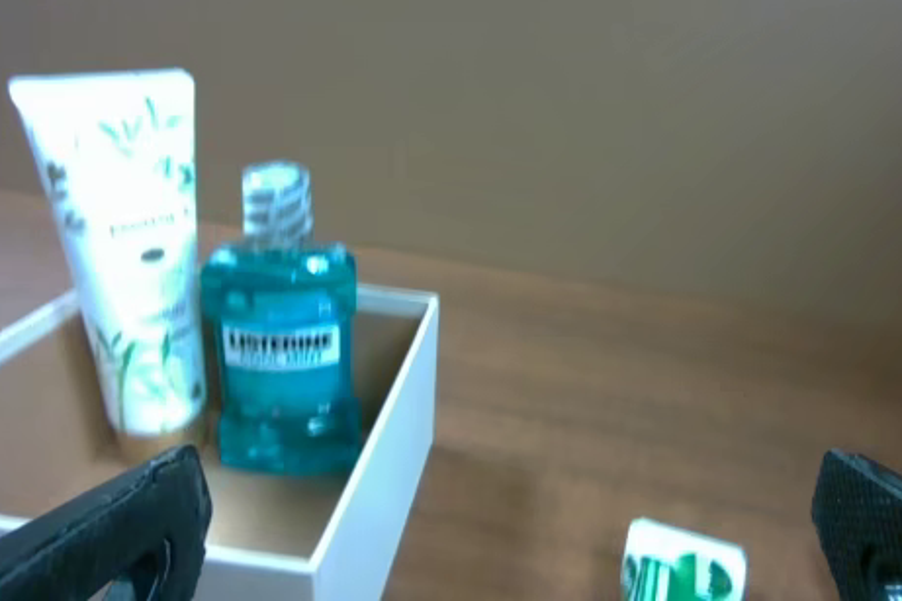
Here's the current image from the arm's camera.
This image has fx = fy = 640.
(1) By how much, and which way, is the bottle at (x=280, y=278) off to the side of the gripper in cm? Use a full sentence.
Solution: I need to move sideways to line up with the bottle at (x=280, y=278), and the move is 12.1cm to the left.
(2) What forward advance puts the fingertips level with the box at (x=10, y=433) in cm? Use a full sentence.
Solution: In the pointing direction, the distance still to close between the jaws and the box at (x=10, y=433) is 15.8cm.
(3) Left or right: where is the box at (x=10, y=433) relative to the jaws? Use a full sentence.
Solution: To bring the tool in line with the box at (x=10, y=433), nudge it left.
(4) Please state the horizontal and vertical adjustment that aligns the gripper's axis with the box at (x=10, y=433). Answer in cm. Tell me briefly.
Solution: It's 24.4cm to the left and 13.1cm down.
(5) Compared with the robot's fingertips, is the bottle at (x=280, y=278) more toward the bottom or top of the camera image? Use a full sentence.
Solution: The bottle at (x=280, y=278) is closer to the top edge than the robot's fingertips.
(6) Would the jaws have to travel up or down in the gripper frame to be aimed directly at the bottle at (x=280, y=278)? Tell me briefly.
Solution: The gripper should go down.
